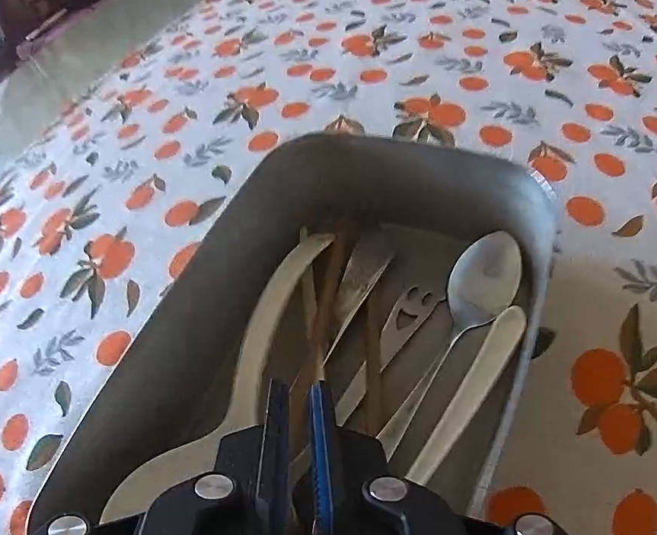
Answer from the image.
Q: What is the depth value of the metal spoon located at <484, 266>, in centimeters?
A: 18.8
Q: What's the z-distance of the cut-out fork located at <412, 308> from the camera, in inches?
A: 7.7
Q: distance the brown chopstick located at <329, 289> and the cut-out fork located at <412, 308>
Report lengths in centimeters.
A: 3.6
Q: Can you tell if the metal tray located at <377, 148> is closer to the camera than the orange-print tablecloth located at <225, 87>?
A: yes
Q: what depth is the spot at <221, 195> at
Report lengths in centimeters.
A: 27.5
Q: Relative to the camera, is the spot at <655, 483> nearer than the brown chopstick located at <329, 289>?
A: yes
